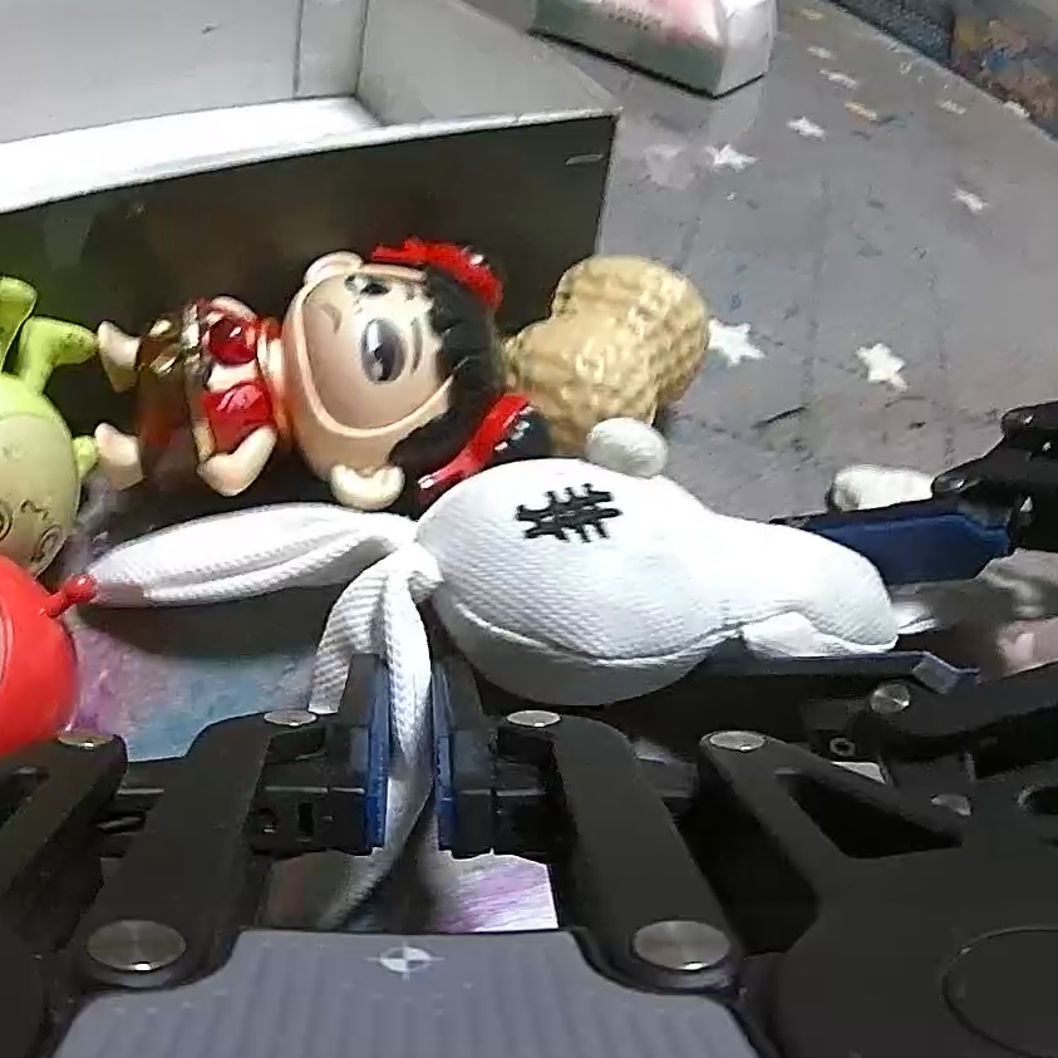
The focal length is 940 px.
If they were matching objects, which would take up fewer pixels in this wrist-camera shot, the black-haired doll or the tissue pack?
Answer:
The tissue pack
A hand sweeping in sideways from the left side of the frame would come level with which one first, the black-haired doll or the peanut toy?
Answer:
The black-haired doll
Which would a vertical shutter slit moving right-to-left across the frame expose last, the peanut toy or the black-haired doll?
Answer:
The black-haired doll
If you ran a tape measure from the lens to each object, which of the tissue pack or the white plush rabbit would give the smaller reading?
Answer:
The white plush rabbit
